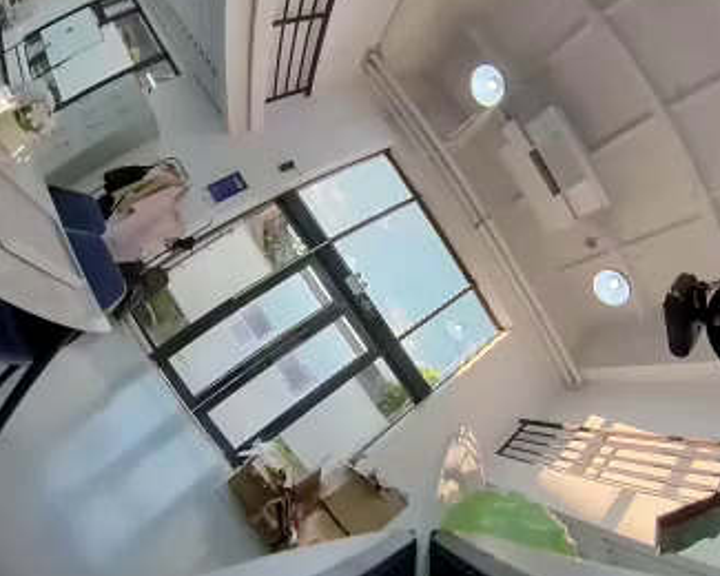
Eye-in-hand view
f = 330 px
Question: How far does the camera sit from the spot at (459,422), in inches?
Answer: Its depth is about 168.2 in.

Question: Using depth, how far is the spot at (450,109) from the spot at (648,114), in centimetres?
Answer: They're about 309.1 cm apart.

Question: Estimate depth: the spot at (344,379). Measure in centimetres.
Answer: It's 430.3 cm away.

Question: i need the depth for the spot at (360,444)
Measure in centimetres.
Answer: Somewhere near 413.5 cm.

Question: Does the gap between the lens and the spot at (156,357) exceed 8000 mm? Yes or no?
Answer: no

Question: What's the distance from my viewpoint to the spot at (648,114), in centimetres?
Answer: Depth: 316.8 cm.

